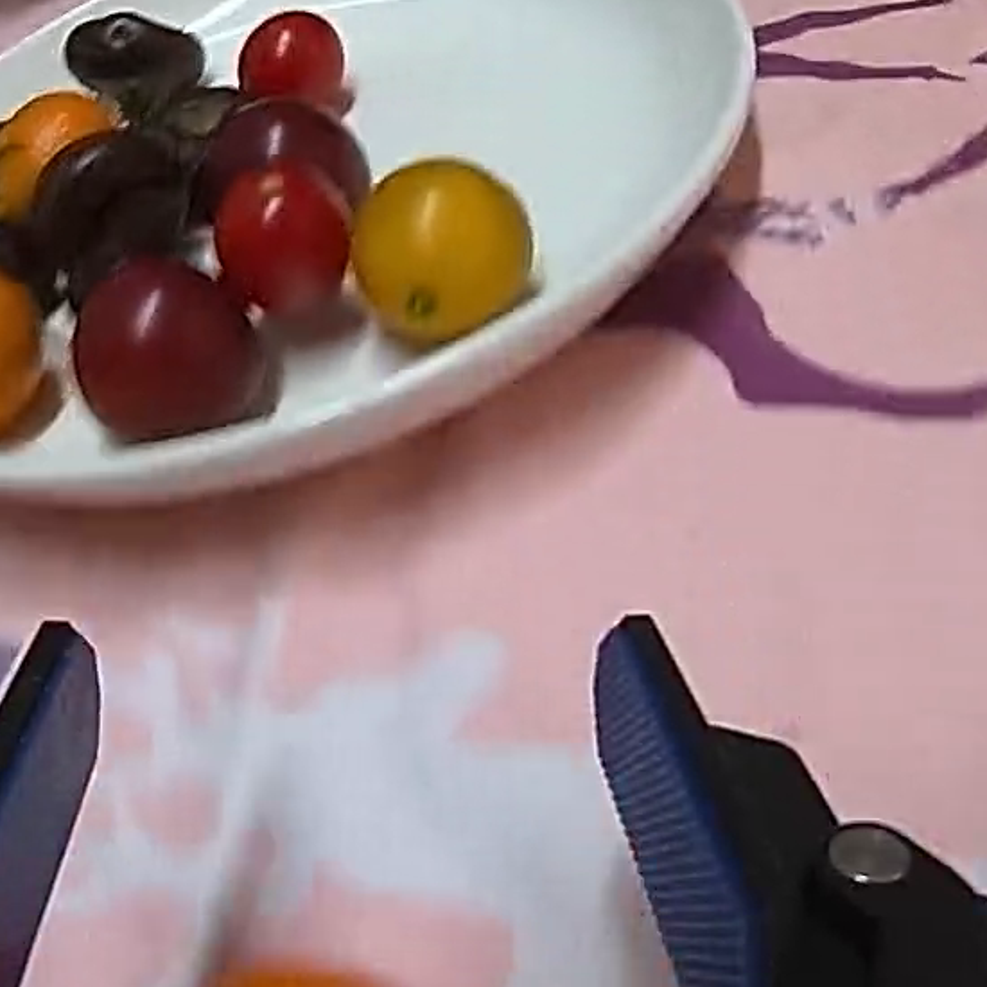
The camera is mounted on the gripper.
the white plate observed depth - 0.301 m
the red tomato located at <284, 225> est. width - 0.027 m
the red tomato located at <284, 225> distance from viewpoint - 0.220 m
